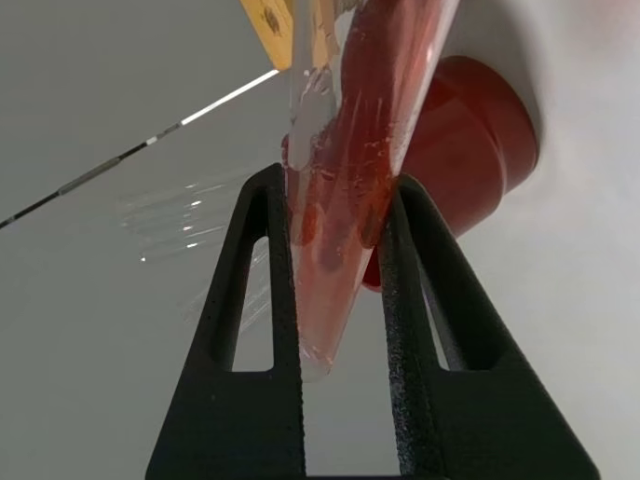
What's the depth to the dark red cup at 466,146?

24.9 cm

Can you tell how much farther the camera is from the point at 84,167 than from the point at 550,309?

5.2 cm

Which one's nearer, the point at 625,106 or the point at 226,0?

the point at 625,106

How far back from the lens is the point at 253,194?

12.3 cm

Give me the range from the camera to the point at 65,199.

39.2 cm

